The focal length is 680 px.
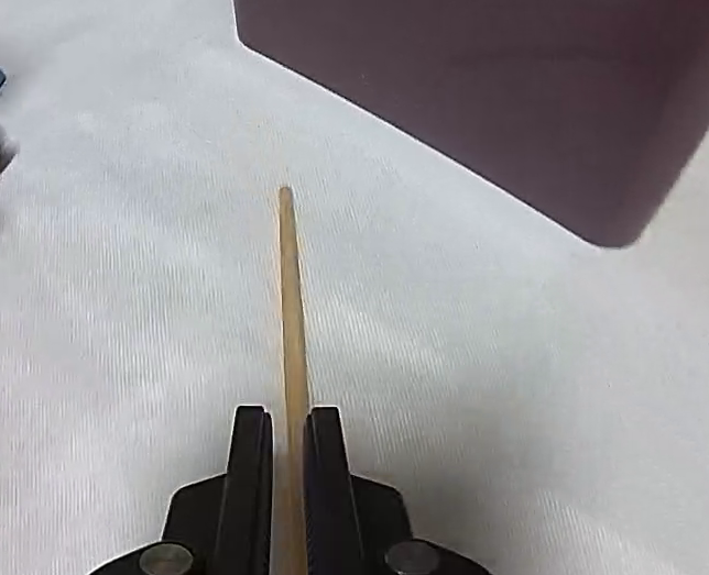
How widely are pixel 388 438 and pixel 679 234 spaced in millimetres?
127

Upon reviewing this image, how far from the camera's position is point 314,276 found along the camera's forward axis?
202 mm

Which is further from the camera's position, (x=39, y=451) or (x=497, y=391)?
(x=497, y=391)

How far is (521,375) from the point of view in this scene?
18.9 cm

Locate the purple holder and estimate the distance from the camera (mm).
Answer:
[491, 21], 178 mm

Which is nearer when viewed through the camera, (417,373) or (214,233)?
(417,373)

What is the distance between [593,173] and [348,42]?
9.2 cm

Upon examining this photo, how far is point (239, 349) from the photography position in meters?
0.19

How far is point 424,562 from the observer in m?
0.08

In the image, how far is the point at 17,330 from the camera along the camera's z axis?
0.604ft

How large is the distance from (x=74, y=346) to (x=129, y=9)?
0.540 ft

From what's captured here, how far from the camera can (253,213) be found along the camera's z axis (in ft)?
0.70

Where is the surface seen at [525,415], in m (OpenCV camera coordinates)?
(0.048, 0.035, 0.182)

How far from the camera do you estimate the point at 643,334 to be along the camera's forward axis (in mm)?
197

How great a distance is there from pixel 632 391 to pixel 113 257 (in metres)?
0.16

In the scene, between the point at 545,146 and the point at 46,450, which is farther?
the point at 545,146

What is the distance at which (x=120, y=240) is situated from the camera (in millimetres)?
204

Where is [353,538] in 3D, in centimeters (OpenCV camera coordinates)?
(0.0, 3.3, 8.6)
